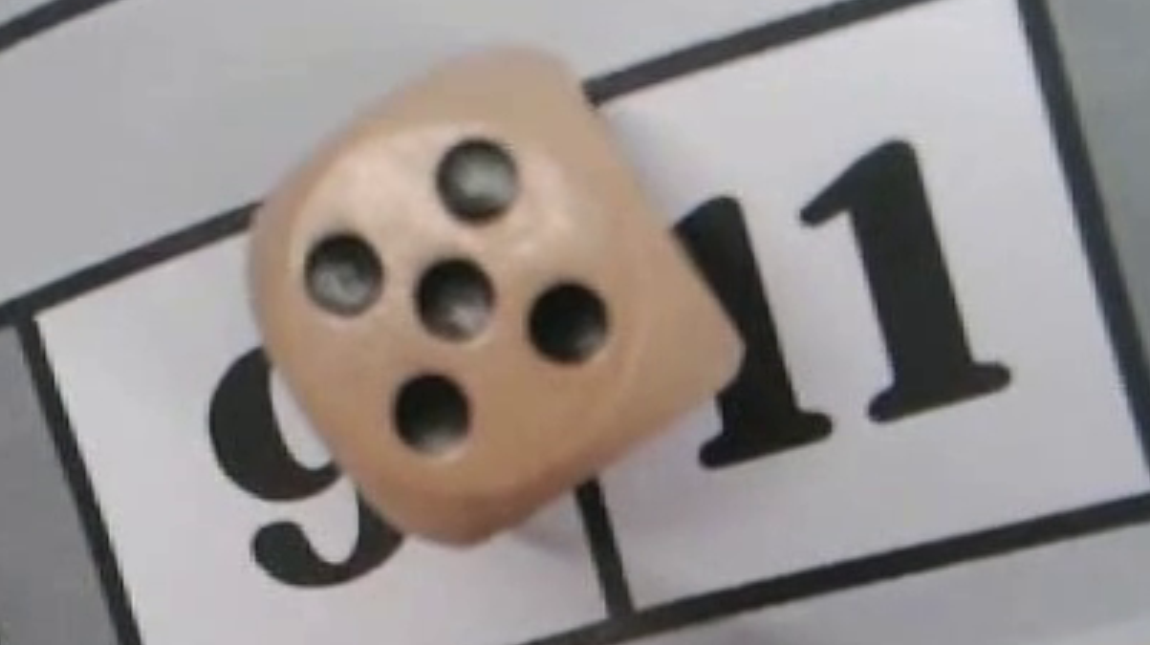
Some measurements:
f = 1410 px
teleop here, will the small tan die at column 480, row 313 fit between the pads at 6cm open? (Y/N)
Y.

